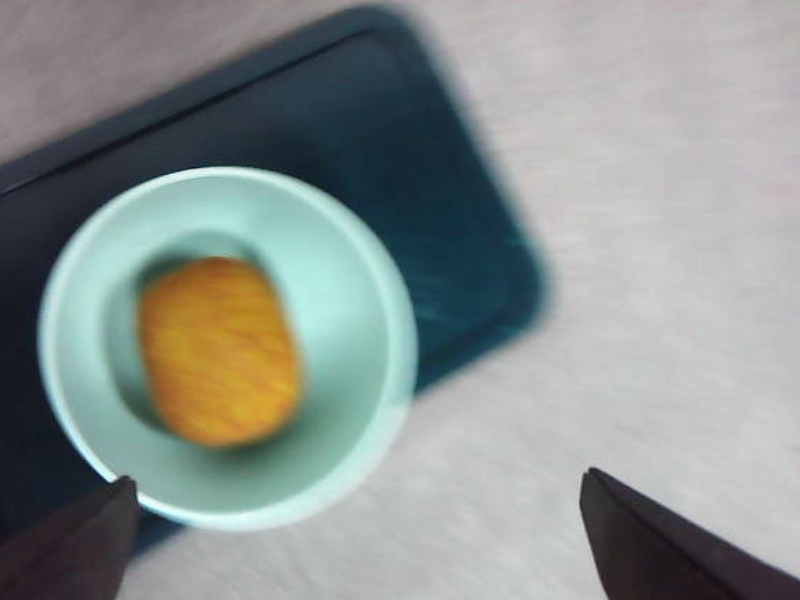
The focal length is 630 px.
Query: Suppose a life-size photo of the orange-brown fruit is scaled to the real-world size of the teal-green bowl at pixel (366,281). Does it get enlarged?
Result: yes
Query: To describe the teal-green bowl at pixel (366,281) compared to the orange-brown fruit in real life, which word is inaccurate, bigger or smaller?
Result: smaller
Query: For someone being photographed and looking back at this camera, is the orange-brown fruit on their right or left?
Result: right
